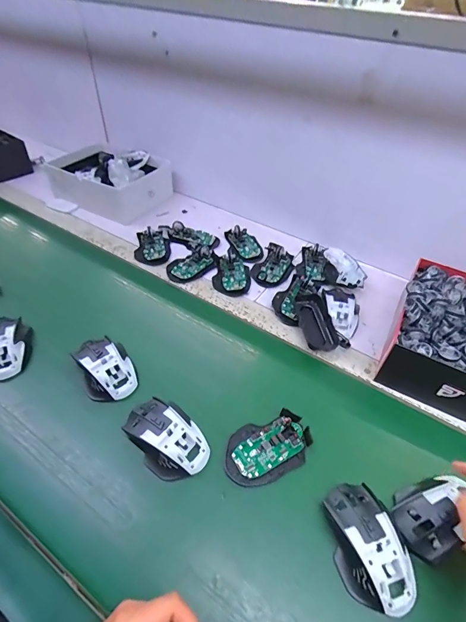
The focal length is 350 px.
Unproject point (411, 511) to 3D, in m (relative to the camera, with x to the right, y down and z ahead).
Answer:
(0.198, 0.223, 0.387)

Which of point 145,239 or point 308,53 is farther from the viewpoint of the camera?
point 308,53

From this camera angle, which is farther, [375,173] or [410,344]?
[375,173]

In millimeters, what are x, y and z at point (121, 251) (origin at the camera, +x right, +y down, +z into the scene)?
(-232, -123, 721)

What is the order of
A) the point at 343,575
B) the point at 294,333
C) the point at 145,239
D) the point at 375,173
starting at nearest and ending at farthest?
the point at 343,575, the point at 294,333, the point at 145,239, the point at 375,173

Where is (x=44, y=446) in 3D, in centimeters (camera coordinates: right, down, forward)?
(-23.7, 17.1, 43.8)

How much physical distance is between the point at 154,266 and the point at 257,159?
499 mm

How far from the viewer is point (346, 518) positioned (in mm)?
372

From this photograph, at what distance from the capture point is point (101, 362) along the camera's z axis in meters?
0.488

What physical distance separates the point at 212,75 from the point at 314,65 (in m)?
0.293

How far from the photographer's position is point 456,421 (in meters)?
0.487

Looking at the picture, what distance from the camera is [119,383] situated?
49.2 centimetres

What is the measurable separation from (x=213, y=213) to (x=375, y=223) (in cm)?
51.1

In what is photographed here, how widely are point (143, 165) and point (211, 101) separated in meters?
0.225

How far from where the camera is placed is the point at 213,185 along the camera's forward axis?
976 mm

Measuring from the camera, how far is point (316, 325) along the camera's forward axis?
584mm

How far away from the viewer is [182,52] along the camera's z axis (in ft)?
2.394

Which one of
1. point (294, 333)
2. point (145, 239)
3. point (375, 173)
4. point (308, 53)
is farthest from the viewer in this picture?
point (375, 173)

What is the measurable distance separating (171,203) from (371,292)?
1.684 ft

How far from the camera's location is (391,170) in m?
0.986

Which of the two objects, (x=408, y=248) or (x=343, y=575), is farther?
(x=408, y=248)

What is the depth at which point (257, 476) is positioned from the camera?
16.45 inches

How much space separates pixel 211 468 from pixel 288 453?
0.099 m
